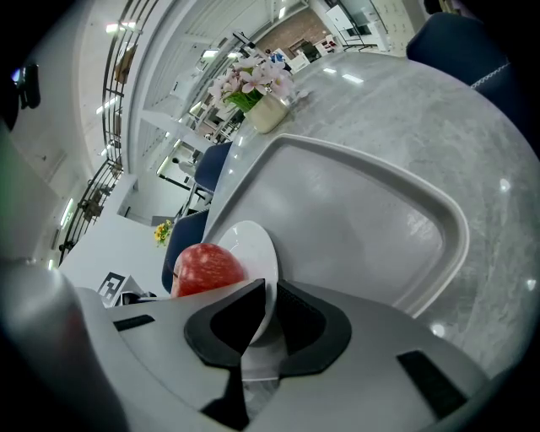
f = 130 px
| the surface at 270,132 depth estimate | 11.8 in |
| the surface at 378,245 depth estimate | 3.0 in |
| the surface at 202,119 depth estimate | 78.9 in |
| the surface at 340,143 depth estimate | 5.5 in |
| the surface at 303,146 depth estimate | 6.0 in |
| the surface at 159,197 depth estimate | 155.9 in |
